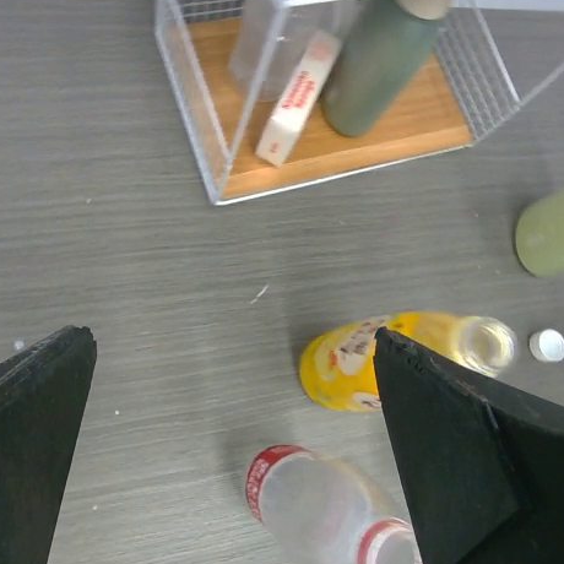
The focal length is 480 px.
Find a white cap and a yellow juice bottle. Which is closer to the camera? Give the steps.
White cap: pixel (546, 343), depth ~ 46.8 cm
Yellow juice bottle: pixel (336, 363), depth ~ 34.5 cm
Compare the depths: 34.5 < 46.8
Closer: yellow juice bottle
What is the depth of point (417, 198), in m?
0.50
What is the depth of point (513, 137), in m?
0.54
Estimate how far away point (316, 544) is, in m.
0.23
